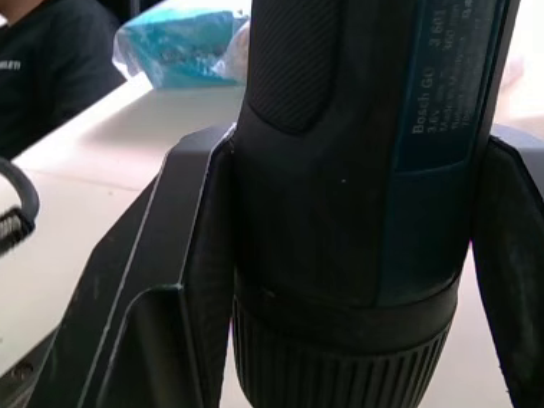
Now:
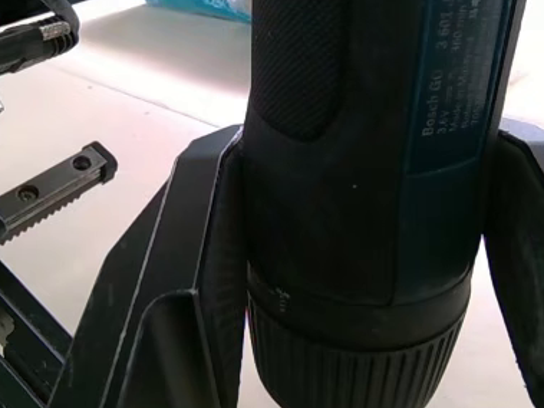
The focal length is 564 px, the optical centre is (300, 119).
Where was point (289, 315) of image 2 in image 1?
on the gripper
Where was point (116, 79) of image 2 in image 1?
[134, 177]
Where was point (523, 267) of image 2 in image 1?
on the gripper
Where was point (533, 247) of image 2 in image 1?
on the gripper
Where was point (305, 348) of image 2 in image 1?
on the gripper
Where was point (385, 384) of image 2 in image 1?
on the gripper
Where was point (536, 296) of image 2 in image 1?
on the gripper
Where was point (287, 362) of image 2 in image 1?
on the gripper
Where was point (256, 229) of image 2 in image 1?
on the gripper
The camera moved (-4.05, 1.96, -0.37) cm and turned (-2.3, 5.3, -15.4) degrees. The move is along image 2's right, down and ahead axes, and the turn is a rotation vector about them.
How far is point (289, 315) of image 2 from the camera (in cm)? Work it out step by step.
Same point in image 1: it moves with the camera, so can't triangulate
Depth by eye ~ 8.2 cm
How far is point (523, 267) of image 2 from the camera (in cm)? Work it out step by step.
Same point in image 1: it moves with the camera, so can't triangulate
Depth by eye ~ 7.1 cm
